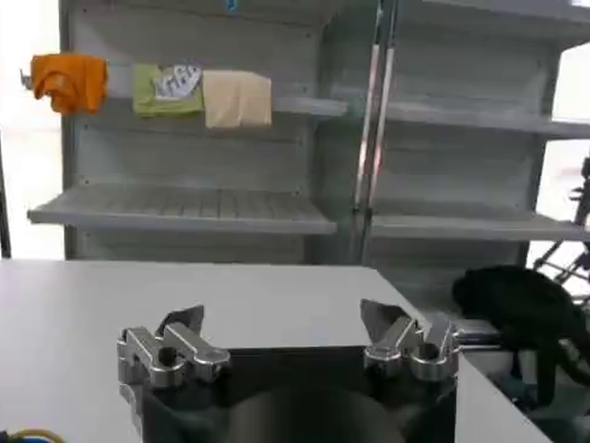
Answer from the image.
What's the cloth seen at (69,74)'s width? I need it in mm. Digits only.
183
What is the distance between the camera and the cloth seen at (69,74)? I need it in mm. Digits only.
1033
